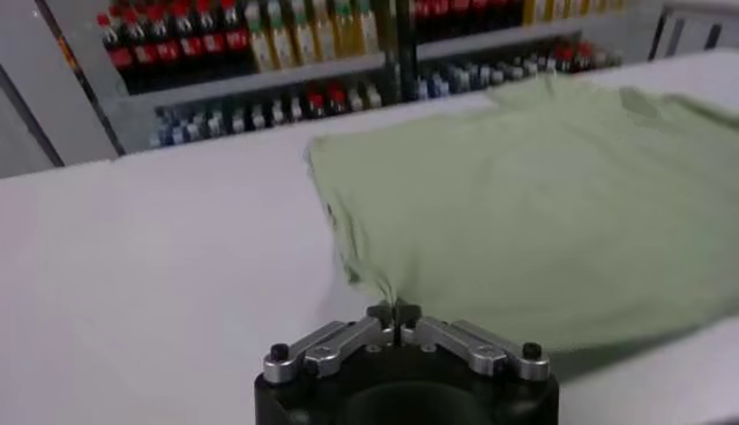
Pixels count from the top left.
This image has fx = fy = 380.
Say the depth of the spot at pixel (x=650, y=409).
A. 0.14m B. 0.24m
B
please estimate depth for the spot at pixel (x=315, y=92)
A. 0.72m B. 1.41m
B
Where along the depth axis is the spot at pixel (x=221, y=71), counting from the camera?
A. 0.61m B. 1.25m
B
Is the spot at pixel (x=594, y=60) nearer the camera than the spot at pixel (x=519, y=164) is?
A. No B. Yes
A
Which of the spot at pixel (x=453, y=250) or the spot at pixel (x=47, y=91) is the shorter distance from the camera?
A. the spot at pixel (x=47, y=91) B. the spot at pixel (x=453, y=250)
B
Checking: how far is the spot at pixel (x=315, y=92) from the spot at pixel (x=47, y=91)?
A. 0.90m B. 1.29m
B
